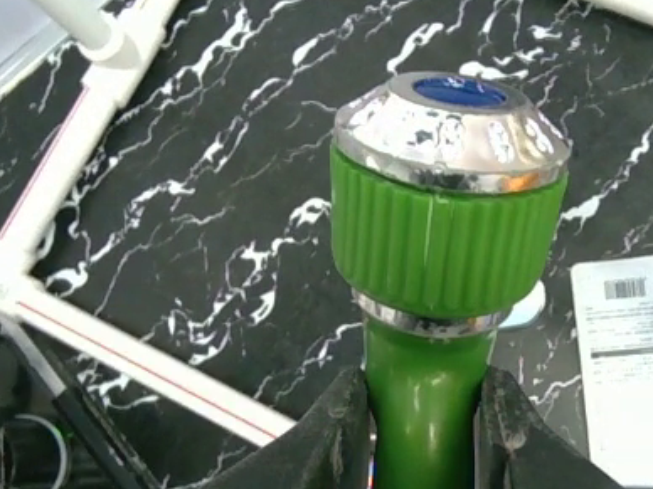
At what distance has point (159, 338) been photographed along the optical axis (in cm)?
54.9

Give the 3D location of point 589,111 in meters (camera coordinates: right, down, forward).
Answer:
(0.184, -0.094, 0.494)

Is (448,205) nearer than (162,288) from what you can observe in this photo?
Yes

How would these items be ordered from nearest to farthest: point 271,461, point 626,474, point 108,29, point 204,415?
point 271,461 → point 626,474 → point 204,415 → point 108,29

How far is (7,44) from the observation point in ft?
2.210

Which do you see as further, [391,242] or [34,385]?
[34,385]

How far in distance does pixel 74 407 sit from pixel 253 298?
0.152 m

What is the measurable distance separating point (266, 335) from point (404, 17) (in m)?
0.254

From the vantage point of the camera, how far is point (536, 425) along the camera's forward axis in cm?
10.4

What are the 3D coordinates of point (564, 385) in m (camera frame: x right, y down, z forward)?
(0.155, 0.092, 0.455)

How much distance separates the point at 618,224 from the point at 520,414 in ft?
1.311

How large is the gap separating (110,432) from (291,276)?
0.170 meters

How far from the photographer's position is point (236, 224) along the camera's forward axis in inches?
21.75

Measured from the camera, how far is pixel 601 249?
1.540ft

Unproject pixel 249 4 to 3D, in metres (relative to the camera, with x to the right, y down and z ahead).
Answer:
(-0.055, -0.183, 0.594)

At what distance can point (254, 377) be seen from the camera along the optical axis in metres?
0.520

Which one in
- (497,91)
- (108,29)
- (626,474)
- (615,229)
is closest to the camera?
(497,91)

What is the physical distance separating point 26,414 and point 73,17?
0.903ft

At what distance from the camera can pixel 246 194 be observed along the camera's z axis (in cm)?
55.6

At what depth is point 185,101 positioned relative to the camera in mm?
589

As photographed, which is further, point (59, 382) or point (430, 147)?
point (59, 382)

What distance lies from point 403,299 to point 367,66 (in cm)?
46.0

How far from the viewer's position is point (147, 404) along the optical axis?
1.771ft
